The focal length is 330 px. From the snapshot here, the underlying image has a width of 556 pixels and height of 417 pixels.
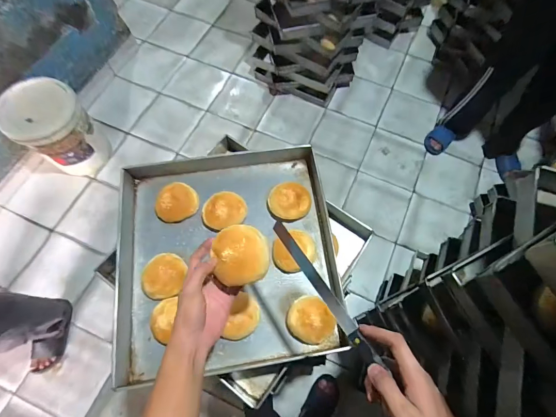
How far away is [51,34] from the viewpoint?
5.490ft

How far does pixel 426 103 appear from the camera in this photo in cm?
199.8

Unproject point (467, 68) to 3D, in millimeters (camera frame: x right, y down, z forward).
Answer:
(1129, -826, 1855)

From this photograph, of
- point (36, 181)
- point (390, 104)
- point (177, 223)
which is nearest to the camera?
point (177, 223)

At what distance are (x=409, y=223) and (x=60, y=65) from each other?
6.304ft

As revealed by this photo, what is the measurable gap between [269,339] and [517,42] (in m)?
1.628

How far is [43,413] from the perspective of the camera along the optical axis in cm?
144.8

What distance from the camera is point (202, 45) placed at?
7.423 ft

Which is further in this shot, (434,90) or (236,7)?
(236,7)

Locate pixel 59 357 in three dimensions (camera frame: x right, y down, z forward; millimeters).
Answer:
(-939, 647, 1497)

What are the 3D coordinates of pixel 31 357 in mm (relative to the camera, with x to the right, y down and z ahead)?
(-1000, 609, 1422)

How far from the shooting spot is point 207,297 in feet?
1.686

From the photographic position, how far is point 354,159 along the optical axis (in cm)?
179.8

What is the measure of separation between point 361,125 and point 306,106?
34.6 cm

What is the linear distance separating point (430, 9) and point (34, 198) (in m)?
2.633

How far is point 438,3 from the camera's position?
2064 millimetres

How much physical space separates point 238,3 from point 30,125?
5.220 feet

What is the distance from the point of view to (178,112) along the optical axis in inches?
77.87

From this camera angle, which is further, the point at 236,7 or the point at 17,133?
the point at 236,7

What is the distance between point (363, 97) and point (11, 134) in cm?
178.5

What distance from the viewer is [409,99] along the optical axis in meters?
2.007

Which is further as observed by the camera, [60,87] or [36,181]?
[36,181]

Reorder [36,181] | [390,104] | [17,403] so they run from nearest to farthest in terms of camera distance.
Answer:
[17,403] < [36,181] < [390,104]
